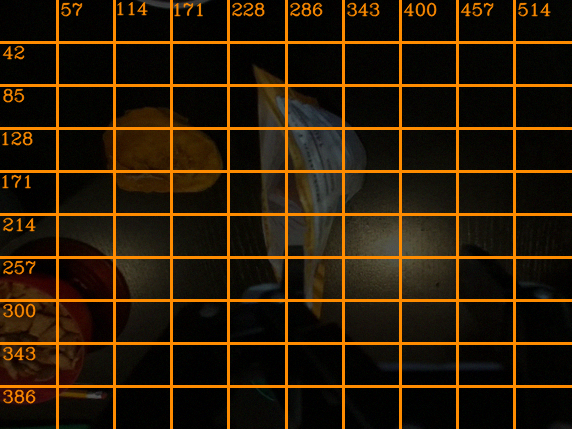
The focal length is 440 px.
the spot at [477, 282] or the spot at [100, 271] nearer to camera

The spot at [477, 282].

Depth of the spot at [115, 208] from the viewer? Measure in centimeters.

About 39.9cm.

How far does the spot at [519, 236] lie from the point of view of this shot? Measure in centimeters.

About 39.1cm.

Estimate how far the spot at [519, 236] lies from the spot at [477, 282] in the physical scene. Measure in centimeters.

About 28.8cm.

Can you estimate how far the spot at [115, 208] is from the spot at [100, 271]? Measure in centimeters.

About 6.4cm.

